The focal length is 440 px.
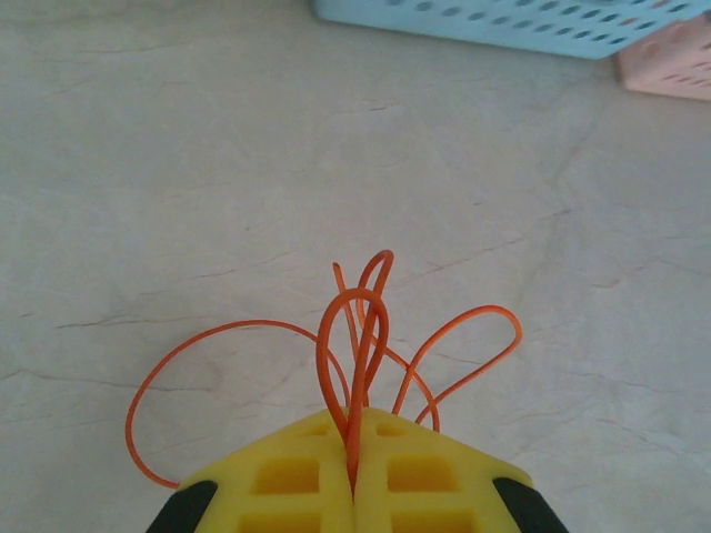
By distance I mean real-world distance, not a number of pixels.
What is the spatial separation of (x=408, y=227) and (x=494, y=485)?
0.496ft

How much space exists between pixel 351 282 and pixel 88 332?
100mm

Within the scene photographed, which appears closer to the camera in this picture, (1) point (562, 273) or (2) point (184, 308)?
(2) point (184, 308)

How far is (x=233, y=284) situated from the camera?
16.8 cm

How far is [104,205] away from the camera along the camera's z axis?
15.3 cm

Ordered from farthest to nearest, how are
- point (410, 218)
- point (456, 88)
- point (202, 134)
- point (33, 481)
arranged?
point (456, 88)
point (410, 218)
point (202, 134)
point (33, 481)

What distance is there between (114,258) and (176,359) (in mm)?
42

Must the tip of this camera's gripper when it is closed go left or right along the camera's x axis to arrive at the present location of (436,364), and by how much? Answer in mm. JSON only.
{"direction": "right", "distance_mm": 39}

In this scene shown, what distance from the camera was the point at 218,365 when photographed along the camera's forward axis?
0.162 metres

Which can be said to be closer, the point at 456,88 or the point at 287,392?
the point at 287,392

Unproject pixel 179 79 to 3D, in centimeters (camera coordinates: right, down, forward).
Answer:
(-6.6, -7.3, 16.9)

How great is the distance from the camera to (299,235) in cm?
18.1

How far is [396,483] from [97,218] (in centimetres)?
13.7

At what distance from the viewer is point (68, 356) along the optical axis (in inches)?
5.65

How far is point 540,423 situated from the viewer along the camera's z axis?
221 millimetres

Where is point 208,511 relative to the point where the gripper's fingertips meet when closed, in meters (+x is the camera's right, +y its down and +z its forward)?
(-0.019, -0.004, -0.037)

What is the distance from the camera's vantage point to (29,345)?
140mm

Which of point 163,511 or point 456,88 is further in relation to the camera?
point 456,88

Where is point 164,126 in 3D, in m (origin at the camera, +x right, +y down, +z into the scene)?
(-0.070, -0.054, 0.165)

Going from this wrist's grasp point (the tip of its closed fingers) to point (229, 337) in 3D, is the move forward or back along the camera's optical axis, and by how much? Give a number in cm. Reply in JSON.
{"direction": "forward", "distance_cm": 7.3}

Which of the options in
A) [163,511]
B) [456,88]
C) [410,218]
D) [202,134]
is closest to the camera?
[163,511]

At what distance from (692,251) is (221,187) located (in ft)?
1.015

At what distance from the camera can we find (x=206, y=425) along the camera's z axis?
158 millimetres

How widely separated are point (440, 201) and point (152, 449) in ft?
0.525

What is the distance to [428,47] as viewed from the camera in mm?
220

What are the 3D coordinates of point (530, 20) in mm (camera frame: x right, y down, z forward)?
(89, -122, 212)

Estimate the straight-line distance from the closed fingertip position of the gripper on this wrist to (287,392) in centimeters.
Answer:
8.4
